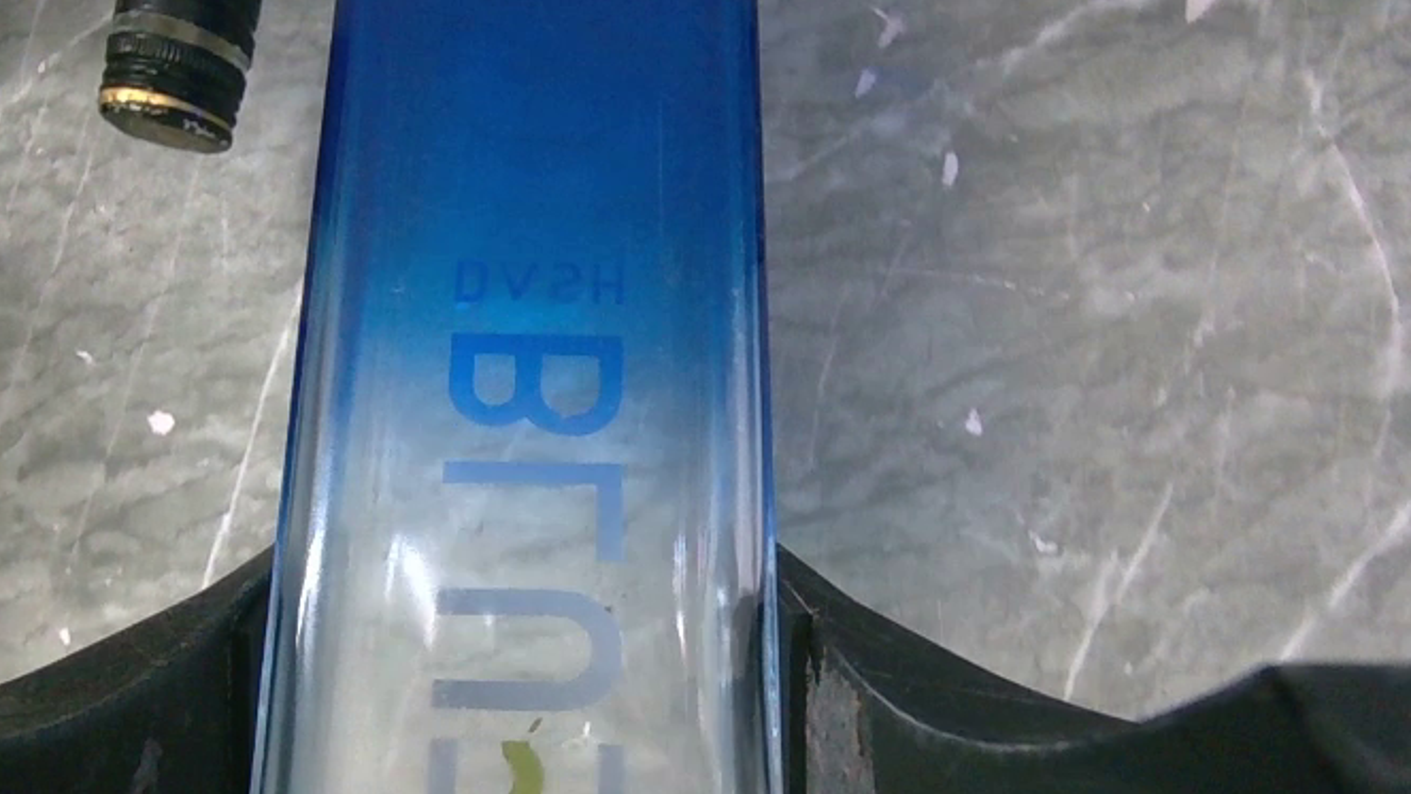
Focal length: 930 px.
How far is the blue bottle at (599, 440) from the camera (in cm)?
11.1
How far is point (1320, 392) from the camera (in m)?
0.231
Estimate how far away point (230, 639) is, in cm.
10.1
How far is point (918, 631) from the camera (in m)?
0.241
